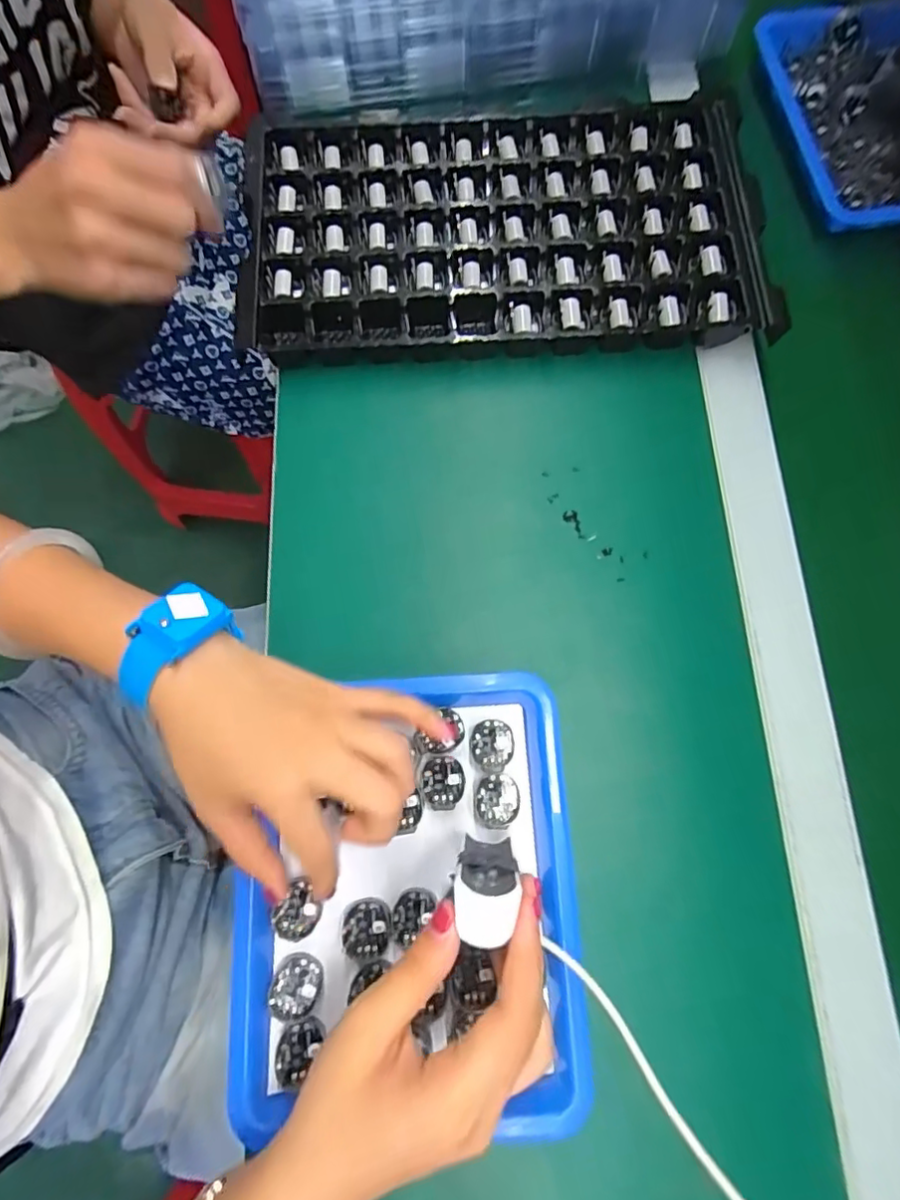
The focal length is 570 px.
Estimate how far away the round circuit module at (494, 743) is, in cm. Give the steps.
Edge pixels: (492, 719), (492, 773)
Real span ≈ 3.1 cm
Span in the image = 773 − 719 = 54 px
Distance = focal length × real span ÷ span in the image = 570 × 3.1 ÷ 54 = 32.7 cm
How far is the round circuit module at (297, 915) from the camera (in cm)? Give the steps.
Edge pixels: (310, 889), (276, 935)
Real span ≈ 3.1 cm
Span in the image = √((310 − 276)² + (935 − 889)²) = 57 px
Distance = focal length × real span ÷ span in the image = 570 × 3.1 ÷ 57 = 31.0 cm
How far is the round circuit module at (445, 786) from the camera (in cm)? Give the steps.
Edge pixels: (442, 755), (442, 811)
Real span ≈ 3.2 cm
Span in the image = 811 − 755 = 56 px
Distance = focal length × real span ÷ span in the image = 570 × 3.2 ÷ 56 = 32.6 cm
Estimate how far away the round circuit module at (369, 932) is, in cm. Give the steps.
Edge pixels: (360, 899), (360, 966)
Real span ≈ 3.5 cm
Span in the image = 966 − 899 = 67 px
Distance = focal length × real span ÷ span in the image = 570 × 3.5 ÷ 67 = 29.8 cm
